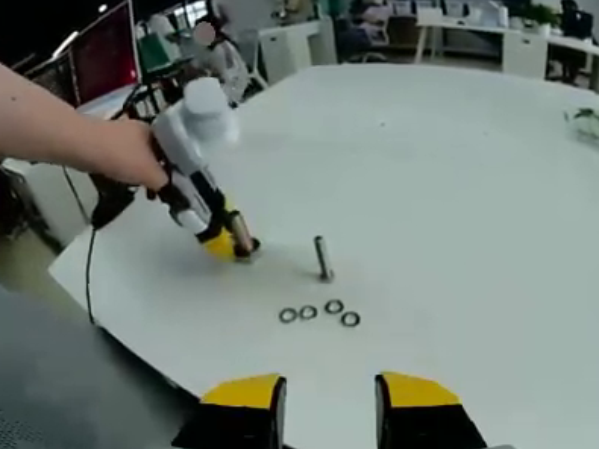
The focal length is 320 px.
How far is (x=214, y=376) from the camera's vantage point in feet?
0.922

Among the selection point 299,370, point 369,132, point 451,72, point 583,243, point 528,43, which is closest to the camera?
point 299,370

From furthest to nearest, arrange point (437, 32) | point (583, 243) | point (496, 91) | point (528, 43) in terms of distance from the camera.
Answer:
point (437, 32)
point (528, 43)
point (496, 91)
point (583, 243)

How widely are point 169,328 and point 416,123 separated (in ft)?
1.926

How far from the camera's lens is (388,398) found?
0.089 m

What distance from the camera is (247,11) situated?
4233mm

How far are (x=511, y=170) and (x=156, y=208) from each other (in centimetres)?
62.7

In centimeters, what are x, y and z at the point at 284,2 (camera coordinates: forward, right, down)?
(394.4, -26.2, -330.4)

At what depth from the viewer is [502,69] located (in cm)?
222.5

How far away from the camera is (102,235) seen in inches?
21.22

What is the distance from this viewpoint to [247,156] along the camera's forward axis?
25.01 inches

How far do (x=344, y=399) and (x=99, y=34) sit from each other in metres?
1.019

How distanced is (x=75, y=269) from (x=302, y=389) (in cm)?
47.1

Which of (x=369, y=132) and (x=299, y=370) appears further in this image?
(x=369, y=132)

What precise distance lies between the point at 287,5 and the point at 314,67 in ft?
12.442

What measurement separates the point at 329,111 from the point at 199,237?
53.5 cm

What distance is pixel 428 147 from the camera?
0.532 m

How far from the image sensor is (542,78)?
6.666ft

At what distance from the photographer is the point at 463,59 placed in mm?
3446

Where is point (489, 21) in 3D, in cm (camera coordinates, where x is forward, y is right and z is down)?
(228.1, 182.0, -202.4)

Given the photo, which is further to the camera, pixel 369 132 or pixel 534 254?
pixel 369 132

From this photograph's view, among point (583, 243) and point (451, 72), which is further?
point (451, 72)

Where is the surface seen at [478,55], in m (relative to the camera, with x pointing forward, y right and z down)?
(3.487, 2.426, -2.374)
